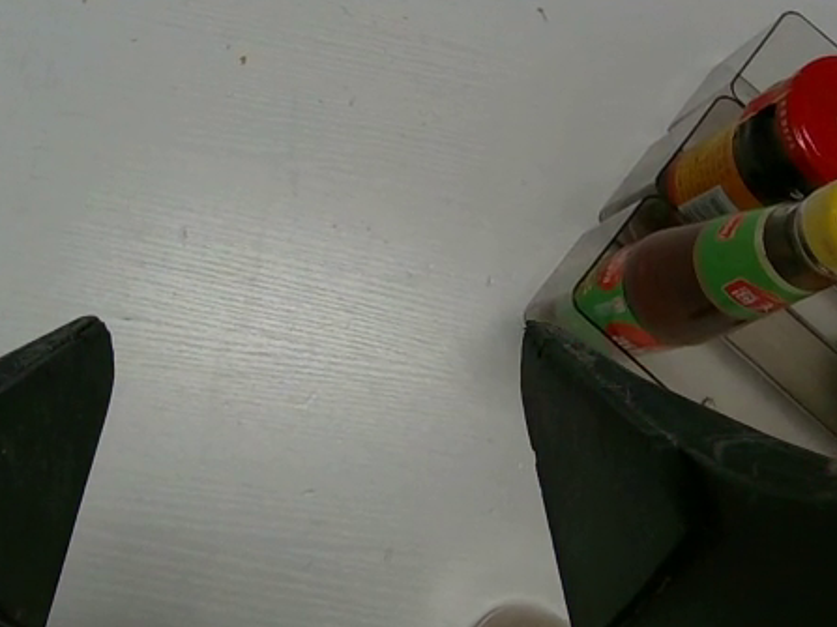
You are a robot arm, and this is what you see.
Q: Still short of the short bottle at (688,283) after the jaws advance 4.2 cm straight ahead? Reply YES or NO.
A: YES
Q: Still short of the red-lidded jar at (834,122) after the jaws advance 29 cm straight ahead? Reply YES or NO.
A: NO
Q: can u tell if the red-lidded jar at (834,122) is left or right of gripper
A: right
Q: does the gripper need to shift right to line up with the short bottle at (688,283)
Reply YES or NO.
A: YES
